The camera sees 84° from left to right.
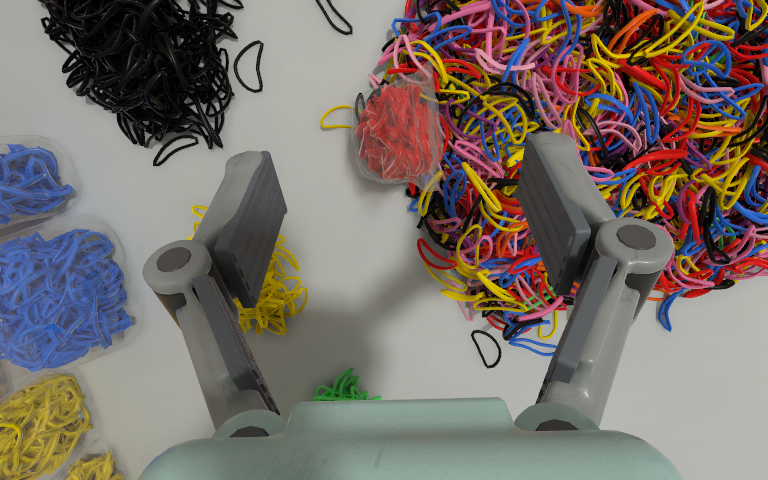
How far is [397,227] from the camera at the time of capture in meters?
0.229

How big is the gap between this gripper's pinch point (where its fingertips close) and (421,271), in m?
0.107

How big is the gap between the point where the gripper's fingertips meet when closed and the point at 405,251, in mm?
100

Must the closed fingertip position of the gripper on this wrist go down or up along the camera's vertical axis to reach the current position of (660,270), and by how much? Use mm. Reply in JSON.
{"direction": "down", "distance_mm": 24}

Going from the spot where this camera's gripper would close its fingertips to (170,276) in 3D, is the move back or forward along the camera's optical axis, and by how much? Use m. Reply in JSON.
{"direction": "back", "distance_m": 0.039}

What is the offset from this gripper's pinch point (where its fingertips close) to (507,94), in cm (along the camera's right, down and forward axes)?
(4.8, -4.4, 4.5)

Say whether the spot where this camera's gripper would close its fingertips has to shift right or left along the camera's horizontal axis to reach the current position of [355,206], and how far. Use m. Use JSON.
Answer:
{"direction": "left", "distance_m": 0.020}

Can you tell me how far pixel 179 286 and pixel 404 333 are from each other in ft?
0.544

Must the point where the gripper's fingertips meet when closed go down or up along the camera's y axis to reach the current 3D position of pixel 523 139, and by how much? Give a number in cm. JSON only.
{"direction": "up", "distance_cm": 2.7}

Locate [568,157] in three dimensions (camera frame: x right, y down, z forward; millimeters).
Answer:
(51, -23, 118)

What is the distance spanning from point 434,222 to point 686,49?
129 mm

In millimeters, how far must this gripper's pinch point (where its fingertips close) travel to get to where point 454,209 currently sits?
75

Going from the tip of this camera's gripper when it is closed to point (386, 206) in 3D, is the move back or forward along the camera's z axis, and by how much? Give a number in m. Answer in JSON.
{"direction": "forward", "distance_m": 0.091}

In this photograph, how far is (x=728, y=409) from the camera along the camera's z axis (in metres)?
0.249

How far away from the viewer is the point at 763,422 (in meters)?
0.250

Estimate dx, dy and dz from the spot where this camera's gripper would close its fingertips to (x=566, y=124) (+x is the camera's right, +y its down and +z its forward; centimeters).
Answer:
(7.4, -3.3, 5.0)

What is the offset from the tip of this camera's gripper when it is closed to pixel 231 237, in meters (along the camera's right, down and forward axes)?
(-0.042, 0.016, -0.029)

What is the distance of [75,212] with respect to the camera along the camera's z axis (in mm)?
235

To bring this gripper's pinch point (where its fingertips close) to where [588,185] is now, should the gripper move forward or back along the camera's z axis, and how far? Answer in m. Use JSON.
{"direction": "back", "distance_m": 0.026}

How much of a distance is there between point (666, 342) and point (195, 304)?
25.2 cm
